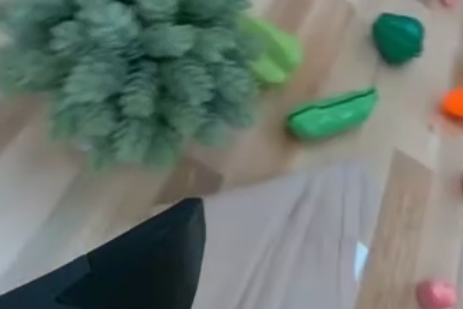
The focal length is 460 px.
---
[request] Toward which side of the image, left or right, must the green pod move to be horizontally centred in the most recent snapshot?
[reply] Left.
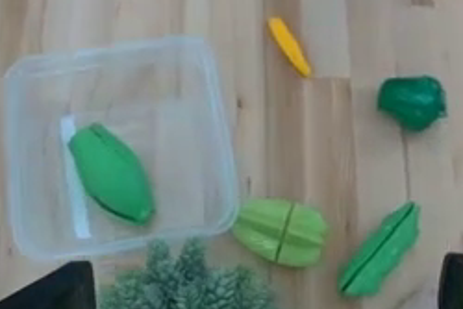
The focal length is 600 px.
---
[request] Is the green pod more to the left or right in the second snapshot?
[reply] Left.
